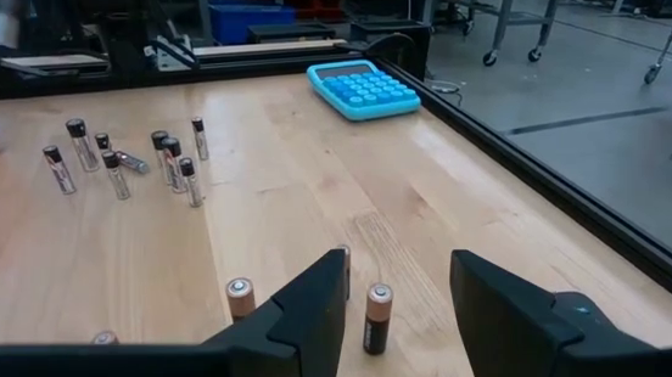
1. In the wrist-mounted camera's frame, is an up or a down shift needed to point at the small battery @ (241, 298)?
down
2. is the gripper right of the small battery @ (241, 298)
(Y/N)
Y
3. Tell the distance of the fingers tips to the silver-and-black cylindrical battery @ (51, 152). Answer in cm. Just the number.
34.5
